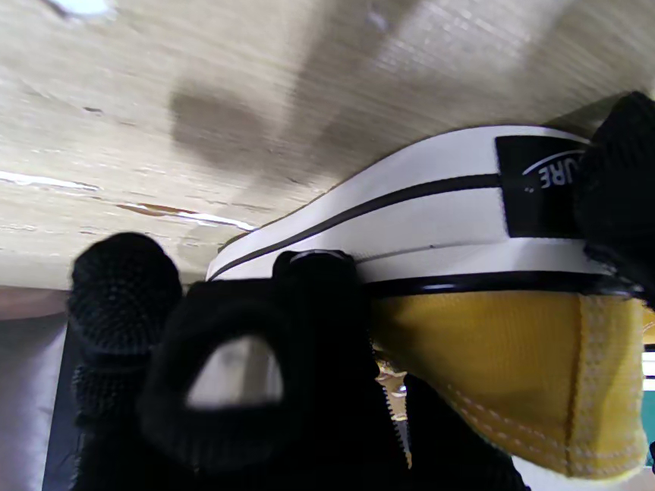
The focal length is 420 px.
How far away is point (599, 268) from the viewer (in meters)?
0.078

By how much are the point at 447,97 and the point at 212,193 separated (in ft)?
0.250

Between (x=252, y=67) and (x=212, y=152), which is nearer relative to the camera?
(x=252, y=67)

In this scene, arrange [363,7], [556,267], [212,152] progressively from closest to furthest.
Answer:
[363,7] → [556,267] → [212,152]

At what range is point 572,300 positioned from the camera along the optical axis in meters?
0.077

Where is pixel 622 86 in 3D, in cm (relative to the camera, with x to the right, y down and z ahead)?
(5.1, -2.8, 7.2)

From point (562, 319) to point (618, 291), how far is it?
1.2cm

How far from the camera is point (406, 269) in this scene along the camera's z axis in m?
0.089

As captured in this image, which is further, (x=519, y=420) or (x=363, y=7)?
(x=519, y=420)

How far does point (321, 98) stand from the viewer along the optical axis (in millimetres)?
77

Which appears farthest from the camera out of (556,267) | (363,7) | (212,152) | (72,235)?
(72,235)

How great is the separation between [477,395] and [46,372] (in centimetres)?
45.1

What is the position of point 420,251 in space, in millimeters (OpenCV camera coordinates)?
(19, 1, 87)

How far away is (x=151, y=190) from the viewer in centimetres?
12.5

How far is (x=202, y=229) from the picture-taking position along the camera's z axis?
16.6 cm

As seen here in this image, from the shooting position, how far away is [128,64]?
6.8cm

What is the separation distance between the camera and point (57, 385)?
401mm

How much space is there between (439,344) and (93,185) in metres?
0.106

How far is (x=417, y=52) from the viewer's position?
6.5 centimetres

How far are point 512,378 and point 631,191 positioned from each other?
3.9cm

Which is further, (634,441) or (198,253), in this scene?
(198,253)

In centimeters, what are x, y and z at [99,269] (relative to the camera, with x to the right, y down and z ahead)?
(-4.3, 0.4, 7.7)

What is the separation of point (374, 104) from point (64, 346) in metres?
0.453
